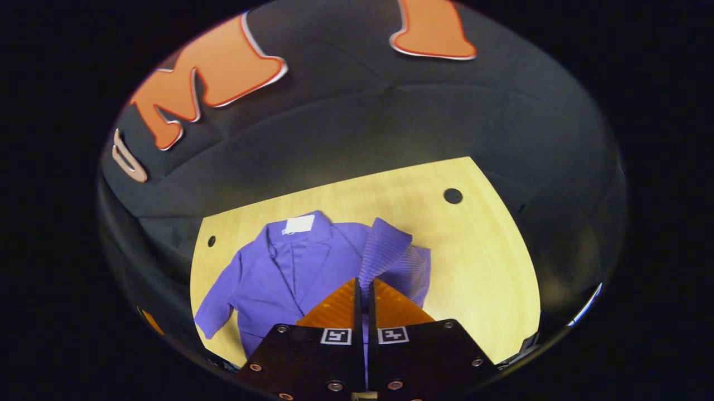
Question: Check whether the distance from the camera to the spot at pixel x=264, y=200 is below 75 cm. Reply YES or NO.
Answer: YES

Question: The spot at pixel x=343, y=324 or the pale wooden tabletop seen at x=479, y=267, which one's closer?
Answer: the spot at pixel x=343, y=324

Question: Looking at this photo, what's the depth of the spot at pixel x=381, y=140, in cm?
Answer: 36.8 cm

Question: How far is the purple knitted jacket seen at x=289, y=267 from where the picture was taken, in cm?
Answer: 38.0 cm

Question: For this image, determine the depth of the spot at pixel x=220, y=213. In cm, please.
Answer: 54.9 cm

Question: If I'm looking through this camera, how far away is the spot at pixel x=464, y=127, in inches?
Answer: 13.3 in

